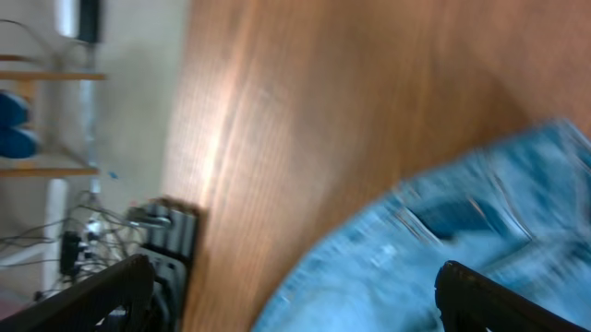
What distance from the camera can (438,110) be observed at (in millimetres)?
289

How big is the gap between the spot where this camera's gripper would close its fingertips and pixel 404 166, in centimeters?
23.7

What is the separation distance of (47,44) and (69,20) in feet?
0.706

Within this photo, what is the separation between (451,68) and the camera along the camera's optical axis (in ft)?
0.922

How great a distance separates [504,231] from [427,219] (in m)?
0.067

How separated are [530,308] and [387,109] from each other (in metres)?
0.253

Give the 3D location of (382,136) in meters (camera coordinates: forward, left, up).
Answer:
(0.302, -0.087, 0.030)

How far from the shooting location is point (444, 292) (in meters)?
0.092

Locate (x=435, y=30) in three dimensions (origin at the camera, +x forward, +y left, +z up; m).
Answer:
(0.279, -0.130, 0.128)

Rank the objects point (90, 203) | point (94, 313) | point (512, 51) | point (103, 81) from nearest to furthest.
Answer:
point (94, 313) < point (512, 51) < point (103, 81) < point (90, 203)

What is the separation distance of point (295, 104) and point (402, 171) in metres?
0.129

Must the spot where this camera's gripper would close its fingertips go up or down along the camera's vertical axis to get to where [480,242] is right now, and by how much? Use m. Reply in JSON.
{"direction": "down", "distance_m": 0.037}

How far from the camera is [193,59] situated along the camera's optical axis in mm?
331

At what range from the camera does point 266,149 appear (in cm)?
32.9

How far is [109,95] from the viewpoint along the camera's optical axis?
1.312 m

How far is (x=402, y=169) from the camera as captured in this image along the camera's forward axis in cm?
30.3

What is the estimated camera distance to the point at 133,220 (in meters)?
0.341

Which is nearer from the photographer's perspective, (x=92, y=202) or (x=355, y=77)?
(x=355, y=77)

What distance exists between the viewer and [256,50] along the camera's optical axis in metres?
0.316

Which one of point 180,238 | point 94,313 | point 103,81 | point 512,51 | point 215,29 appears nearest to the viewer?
point 94,313

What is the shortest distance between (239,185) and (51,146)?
1.500 meters

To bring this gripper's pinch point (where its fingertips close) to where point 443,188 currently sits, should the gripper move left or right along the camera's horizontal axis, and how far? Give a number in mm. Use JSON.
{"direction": "right", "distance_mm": 140}

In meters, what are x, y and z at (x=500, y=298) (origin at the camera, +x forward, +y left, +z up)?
(0.068, -0.047, -0.030)

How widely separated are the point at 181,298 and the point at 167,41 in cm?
117.4

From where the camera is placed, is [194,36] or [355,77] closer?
[355,77]

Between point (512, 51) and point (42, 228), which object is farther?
point (42, 228)

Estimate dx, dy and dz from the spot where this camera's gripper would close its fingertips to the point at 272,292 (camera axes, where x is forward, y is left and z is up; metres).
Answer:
(0.258, 0.027, -0.115)
